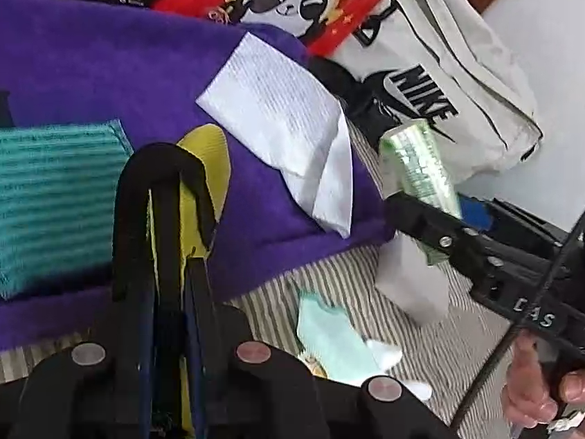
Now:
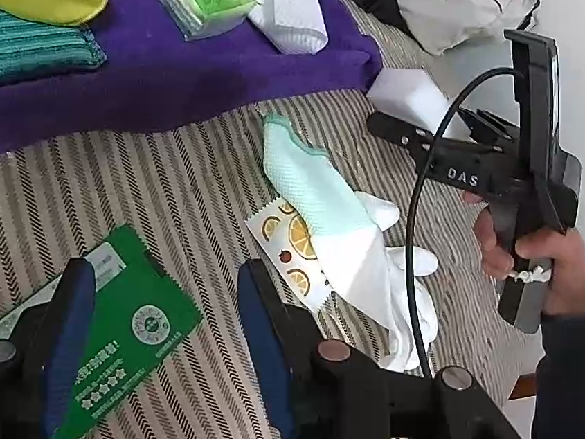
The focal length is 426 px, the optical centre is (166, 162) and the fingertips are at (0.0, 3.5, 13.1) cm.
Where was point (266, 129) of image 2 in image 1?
[300, 302]
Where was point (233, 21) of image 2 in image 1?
[277, 194]
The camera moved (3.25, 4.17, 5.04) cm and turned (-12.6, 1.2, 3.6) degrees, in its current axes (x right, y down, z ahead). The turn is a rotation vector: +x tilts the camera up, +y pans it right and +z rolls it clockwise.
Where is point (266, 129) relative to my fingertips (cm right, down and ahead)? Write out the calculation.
Match in image 1: (300, 302)
Lens distortion: too large to triangulate
Depth ~ 21.2 cm
Right of the camera = (x - centre x) * depth / focal length = (266 - 166) * 21.2 / 426 = 5.0 cm
Down from the camera = (y - centre y) * depth / focal length = (129 - 162) * 21.2 / 426 = -1.6 cm
From the fingertips = (right, down, depth) - fingertips = (5.0, -1.6, 21.2) - (0.0, 3.5, 13.1) = (5.0, -5.1, 8.1) cm
If I closed now, would that point be between the fingertips? no
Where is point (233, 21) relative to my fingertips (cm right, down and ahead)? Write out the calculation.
Match in image 1: (277, 194)
Lens distortion: too large to triangulate
Depth ~ 24.7 cm
Right of the camera ~ 4.1 cm
Down from the camera ~ -8.6 cm
From the fingertips = (right, down, depth) - fingertips = (4.1, -8.6, 24.7) - (0.0, 3.5, 13.1) = (4.1, -12.1, 11.6) cm
If I closed now, would that point be between the fingertips? no
